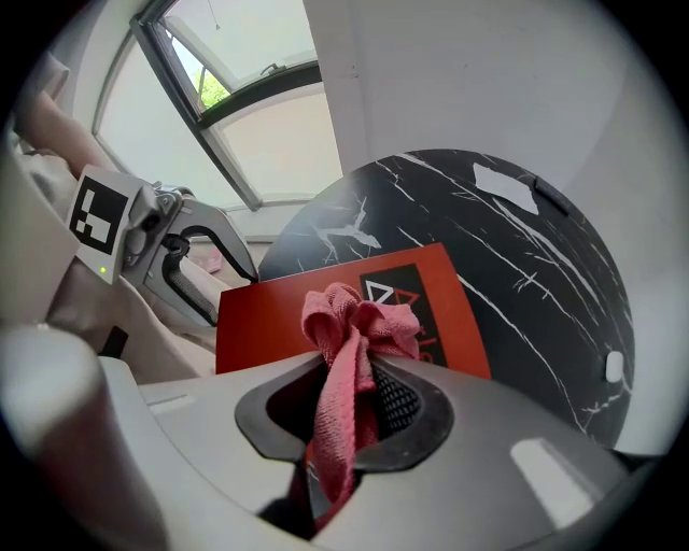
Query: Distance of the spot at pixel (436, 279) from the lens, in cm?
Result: about 13.1 centimeters
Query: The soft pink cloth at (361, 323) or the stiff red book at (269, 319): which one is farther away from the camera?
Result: the stiff red book
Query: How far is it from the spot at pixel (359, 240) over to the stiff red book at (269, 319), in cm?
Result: about 13.7 centimeters
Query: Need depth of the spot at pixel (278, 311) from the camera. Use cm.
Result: about 14.5 centimeters
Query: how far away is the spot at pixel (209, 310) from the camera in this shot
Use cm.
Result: about 15.2 centimeters
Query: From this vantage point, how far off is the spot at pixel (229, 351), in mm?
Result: about 137 millimeters
